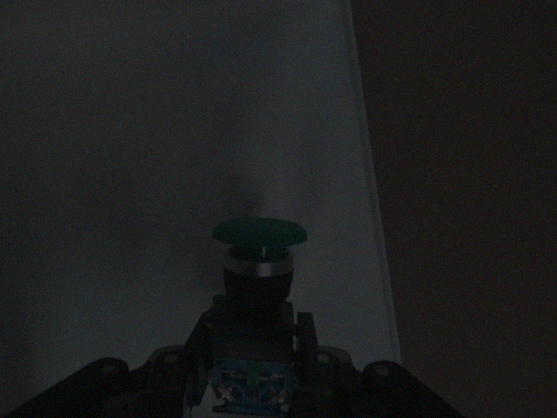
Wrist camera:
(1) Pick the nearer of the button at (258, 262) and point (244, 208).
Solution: The button at (258, 262).
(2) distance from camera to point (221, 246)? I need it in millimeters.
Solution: Roughly 231 mm.
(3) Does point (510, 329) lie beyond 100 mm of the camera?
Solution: Yes.
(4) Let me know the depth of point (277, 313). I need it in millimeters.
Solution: Roughly 148 mm.
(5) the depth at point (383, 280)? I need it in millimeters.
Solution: Roughly 250 mm.
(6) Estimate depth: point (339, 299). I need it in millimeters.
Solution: Roughly 246 mm.
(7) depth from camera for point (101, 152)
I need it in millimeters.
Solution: Roughly 213 mm.
